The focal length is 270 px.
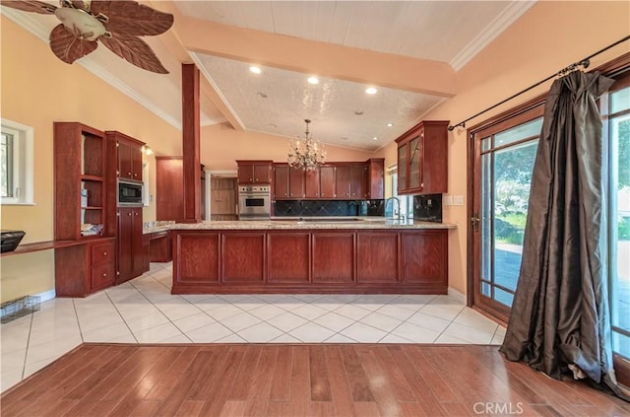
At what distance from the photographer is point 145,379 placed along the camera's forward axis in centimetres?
172

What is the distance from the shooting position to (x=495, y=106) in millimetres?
2508

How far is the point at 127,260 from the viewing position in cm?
400

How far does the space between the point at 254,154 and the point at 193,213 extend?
12.0 ft

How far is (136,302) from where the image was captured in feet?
10.2

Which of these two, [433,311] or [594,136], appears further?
[433,311]

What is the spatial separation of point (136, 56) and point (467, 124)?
3.26 metres

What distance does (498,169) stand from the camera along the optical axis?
8.78ft

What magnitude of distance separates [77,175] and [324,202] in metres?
4.85

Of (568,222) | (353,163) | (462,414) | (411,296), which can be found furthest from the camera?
(353,163)

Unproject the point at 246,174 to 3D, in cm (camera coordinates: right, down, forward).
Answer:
(-167, -82, 654)

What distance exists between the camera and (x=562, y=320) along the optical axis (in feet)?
5.65

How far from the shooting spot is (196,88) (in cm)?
370

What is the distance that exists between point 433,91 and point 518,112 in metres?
1.11

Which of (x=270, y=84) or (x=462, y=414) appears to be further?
(x=270, y=84)

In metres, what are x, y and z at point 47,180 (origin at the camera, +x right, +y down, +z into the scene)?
(-3.19, -0.33, 3.20)

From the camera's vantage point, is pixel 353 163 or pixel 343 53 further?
pixel 353 163

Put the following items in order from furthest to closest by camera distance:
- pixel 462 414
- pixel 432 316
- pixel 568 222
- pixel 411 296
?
1. pixel 411 296
2. pixel 432 316
3. pixel 568 222
4. pixel 462 414

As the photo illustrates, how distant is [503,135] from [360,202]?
14.5 feet

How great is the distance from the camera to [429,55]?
121 inches

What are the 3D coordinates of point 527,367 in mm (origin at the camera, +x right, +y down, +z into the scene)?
(1466, 1095, 1849)

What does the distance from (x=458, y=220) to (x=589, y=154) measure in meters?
1.65

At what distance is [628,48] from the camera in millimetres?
1548
